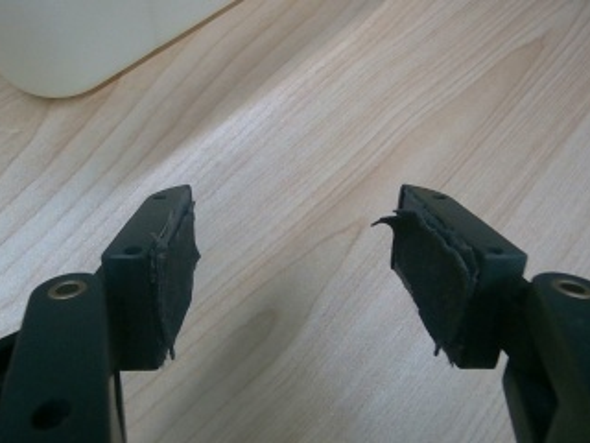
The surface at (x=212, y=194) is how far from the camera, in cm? approximately 15.4 cm
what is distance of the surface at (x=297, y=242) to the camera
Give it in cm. approximately 15.2 cm
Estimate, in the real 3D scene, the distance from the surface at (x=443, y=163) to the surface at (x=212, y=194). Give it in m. approximately 0.098 m
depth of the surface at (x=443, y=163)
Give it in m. approximately 0.174 m
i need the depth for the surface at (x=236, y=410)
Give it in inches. approximately 5.1 in
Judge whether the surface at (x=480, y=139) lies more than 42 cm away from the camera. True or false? false
